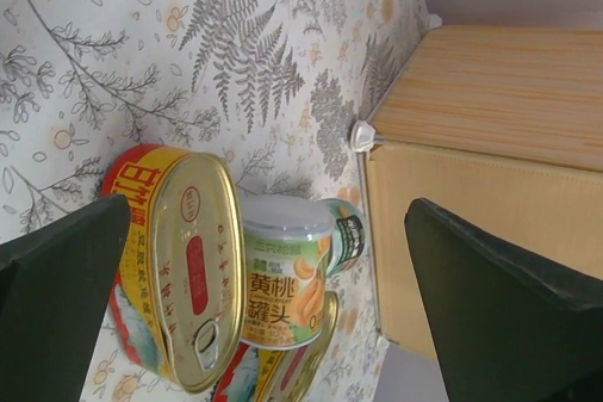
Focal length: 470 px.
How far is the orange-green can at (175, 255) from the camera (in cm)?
25.9
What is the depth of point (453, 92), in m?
0.549
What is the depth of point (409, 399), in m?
0.812
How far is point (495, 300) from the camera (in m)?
0.089
